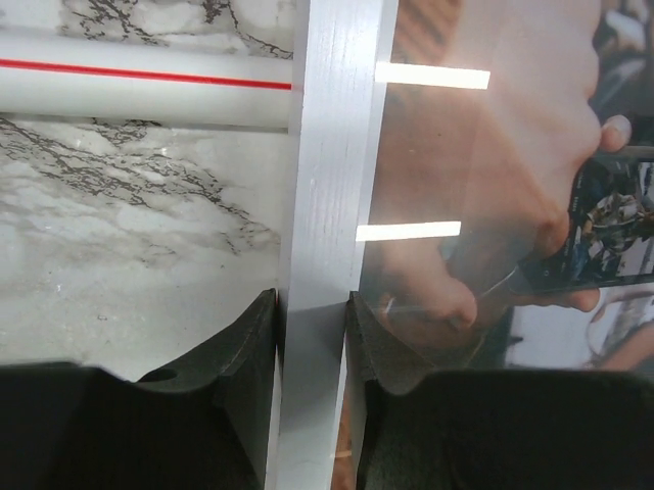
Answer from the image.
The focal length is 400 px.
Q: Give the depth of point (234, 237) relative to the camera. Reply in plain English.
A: 17.5 cm.
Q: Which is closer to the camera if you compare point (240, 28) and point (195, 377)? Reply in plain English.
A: Closer: point (195, 377)
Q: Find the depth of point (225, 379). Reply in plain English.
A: It's 7.1 cm away.
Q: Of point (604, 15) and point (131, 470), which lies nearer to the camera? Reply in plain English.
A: Point (131, 470) is in front.
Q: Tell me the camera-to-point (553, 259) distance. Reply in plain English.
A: I'd say 19.5 cm.
